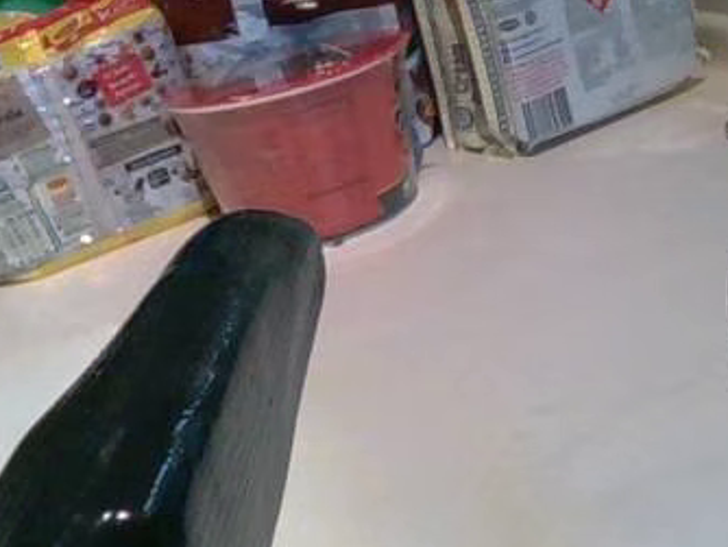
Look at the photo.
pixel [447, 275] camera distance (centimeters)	39
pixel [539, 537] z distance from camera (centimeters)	24
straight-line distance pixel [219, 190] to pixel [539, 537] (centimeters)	29
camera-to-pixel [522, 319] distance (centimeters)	34
